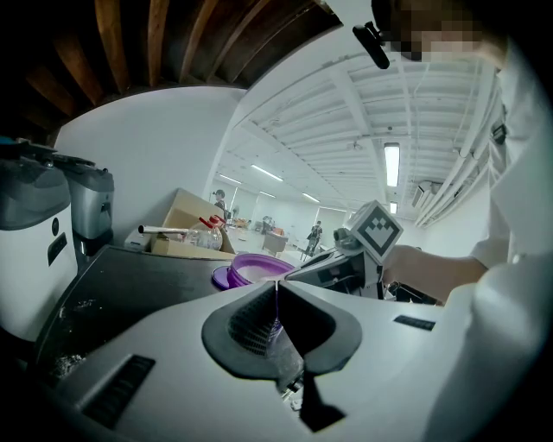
Q: Find which of the surface at 259,148 and the surface at 203,209 lies farther from the camera.
A: surface at 259,148
Q: Find out if the surface at 357,116 is farther than 2 feet from the camera
A: Yes.
Q: How far away from the viewer does the surface at 393,196 sit? Use feet. Round it.
A: 9
Q: how far is it the surface at 259,148 to the surface at 357,116
Use feet. Round it.
A: 8
Q: How much further from the camera does the surface at 263,192 appear to be than the surface at 279,325? Use feet. Round it.
A: 15
Q: Please compute the straight-line distance between the surface at 203,209 and the surface at 393,196. Use feet. Round it.
A: 13
Q: What's the spatial distance between the surface at 263,192 and the surface at 306,275? Use feet. Round it.
A: 16
